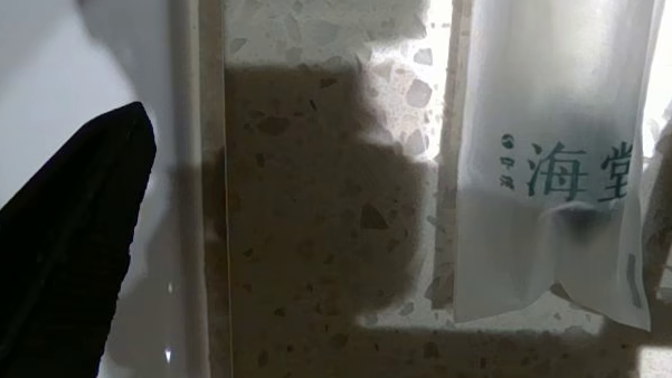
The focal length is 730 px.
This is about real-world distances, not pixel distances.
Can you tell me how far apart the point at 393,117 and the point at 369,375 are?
0.052 metres

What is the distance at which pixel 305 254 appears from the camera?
138 mm

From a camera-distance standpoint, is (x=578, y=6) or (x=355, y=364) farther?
(x=355, y=364)

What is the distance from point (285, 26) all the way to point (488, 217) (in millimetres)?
49

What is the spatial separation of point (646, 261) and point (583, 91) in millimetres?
37

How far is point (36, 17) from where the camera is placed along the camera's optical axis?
43.5 cm

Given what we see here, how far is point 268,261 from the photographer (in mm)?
139

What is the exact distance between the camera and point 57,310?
0.088m

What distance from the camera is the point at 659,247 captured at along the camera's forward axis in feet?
0.432

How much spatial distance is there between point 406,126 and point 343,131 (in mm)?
11

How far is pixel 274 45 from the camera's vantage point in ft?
0.417

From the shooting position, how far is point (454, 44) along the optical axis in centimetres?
12.4

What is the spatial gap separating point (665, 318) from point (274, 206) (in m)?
0.077

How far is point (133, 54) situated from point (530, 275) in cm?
35.6

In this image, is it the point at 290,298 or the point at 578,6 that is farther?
the point at 290,298

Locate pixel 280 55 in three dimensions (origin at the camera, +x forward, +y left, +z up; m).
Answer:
(0.127, 0.010, 0.024)

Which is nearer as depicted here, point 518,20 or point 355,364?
point 518,20

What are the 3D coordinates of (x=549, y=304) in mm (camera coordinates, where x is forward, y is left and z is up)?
(137, -41, -22)

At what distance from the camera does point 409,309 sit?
0.458 ft

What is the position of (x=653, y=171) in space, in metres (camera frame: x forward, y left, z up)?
(0.128, -0.057, 0.003)

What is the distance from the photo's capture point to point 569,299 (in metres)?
0.136
